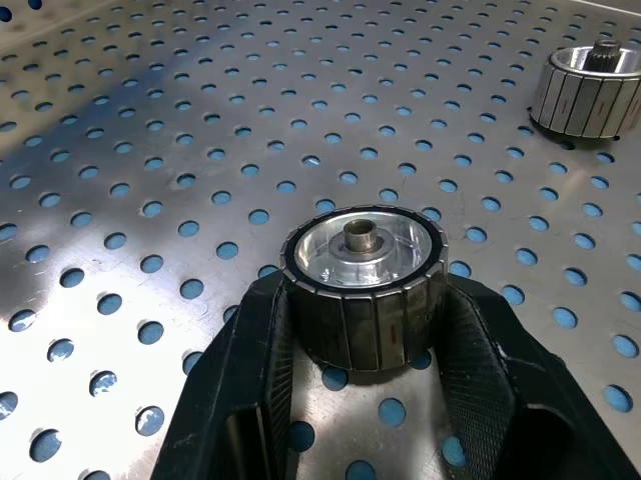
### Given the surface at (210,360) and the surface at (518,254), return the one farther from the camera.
the surface at (518,254)

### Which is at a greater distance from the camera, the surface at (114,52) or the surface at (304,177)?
the surface at (114,52)

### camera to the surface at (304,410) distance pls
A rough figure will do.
90 mm

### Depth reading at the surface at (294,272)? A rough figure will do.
85 mm

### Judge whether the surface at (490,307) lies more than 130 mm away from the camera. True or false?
false

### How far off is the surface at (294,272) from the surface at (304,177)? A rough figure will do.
58 mm

